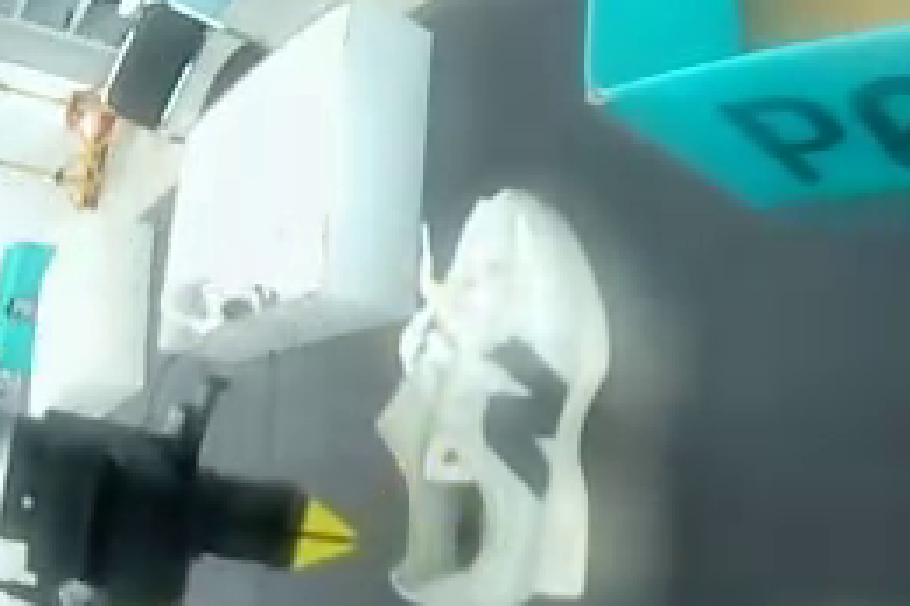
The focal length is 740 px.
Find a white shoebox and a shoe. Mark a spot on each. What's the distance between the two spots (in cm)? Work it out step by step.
White shoebox: pixel (295, 222), depth: about 60.4 cm
Shoe: pixel (505, 345), depth: about 46.4 cm
Gap across the image: about 21.3 cm
Depth gap = 60.4 - 46.4 = 14.0 cm
Straight-line distance = sqrt(gap across the image^2 + depth gap^2) = sqrt(21.3^2 + 14.0^2) = 25.5 cm
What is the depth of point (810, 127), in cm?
30.7
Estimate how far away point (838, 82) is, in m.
0.261
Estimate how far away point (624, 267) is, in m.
0.488
